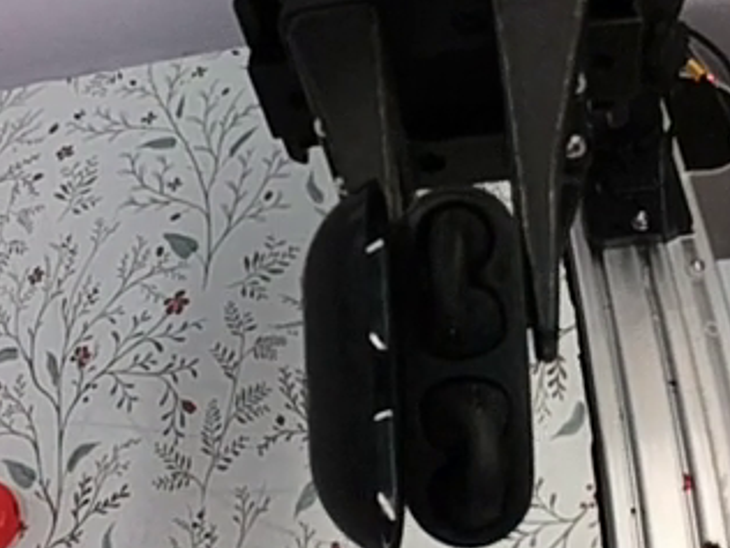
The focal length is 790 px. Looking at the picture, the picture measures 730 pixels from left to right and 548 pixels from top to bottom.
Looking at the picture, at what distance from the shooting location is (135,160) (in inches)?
23.88

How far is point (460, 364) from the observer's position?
13.7 cm

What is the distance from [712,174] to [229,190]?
13.49 inches

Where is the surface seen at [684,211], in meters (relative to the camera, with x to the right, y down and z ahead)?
(0.205, -0.038, 0.477)

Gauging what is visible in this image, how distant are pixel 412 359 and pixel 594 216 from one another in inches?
14.77

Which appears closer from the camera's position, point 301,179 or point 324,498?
point 324,498

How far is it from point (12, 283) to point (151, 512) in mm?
228

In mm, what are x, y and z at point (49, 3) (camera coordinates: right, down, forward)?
(-305, -257, 688)

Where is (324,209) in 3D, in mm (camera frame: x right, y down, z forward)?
(-28, -45, 544)

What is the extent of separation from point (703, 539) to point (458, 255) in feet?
1.036

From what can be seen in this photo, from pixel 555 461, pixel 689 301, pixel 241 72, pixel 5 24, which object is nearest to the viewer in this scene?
pixel 555 461

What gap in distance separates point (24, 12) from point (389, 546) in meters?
0.729

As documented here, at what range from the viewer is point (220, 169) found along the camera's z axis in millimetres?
582

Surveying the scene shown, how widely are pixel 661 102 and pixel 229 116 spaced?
33.3cm

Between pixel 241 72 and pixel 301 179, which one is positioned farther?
pixel 241 72

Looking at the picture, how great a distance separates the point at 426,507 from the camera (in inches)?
5.41

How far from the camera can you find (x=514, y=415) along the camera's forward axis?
13.4 centimetres

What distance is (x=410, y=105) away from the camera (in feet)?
0.652

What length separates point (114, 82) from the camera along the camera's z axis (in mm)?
673

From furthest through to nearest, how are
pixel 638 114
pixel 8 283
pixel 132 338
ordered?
pixel 8 283 → pixel 132 338 → pixel 638 114

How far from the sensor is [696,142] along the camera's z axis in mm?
512

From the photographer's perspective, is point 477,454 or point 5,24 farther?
point 5,24

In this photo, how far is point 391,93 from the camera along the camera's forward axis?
16.5cm
